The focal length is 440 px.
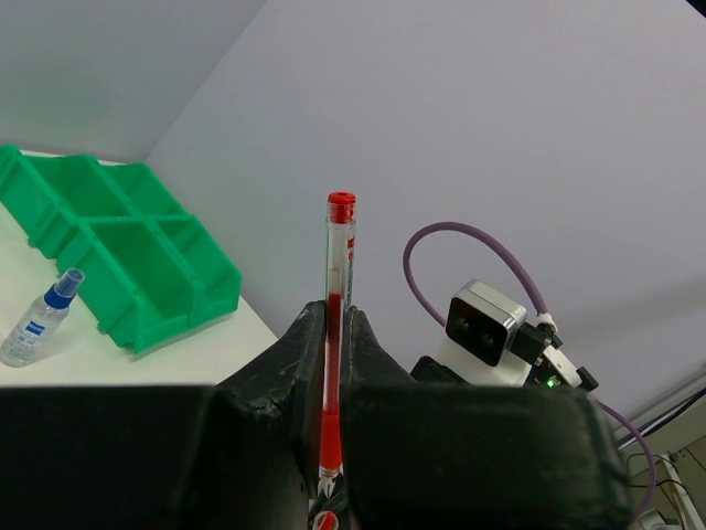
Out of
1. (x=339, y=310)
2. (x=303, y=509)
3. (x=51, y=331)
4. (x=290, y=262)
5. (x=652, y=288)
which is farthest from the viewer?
(x=290, y=262)

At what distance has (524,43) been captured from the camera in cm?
69.2

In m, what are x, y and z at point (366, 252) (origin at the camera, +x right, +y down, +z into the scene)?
(0.026, -0.031, 0.818)

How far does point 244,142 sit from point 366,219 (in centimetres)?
29.4

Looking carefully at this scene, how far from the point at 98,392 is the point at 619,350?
82.6 centimetres

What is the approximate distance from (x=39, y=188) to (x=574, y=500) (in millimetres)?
668

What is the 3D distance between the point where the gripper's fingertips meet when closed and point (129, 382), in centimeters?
48.1

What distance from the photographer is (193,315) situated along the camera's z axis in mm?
639

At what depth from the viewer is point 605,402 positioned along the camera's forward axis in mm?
724

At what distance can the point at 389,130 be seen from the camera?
77.5 cm

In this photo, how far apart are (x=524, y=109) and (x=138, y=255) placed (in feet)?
2.14

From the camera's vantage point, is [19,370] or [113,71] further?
[113,71]

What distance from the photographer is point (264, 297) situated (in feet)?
2.92

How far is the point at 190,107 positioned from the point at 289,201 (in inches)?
11.53

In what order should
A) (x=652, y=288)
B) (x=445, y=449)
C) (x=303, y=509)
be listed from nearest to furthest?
1. (x=445, y=449)
2. (x=303, y=509)
3. (x=652, y=288)

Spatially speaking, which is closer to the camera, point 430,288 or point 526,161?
point 526,161

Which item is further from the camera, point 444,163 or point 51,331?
point 444,163

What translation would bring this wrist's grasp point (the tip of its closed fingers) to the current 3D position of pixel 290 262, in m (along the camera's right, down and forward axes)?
(-0.118, -0.030, 0.715)

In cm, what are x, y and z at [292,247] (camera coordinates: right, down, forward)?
(-11.9, -4.2, 86.0)

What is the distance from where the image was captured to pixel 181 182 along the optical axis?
3.005 feet

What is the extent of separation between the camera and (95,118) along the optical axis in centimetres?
75.1

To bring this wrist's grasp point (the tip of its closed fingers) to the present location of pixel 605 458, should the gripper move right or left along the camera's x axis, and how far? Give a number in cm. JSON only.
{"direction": "right", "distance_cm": 2.5}

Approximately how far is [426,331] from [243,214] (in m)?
0.43

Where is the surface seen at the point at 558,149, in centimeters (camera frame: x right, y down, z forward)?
(33.4, -19.3, 69.7)

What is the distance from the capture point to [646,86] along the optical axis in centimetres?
64.9

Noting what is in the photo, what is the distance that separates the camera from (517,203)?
728mm

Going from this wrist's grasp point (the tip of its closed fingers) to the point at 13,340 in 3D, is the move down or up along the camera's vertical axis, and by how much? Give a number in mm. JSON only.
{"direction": "down", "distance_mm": 54}
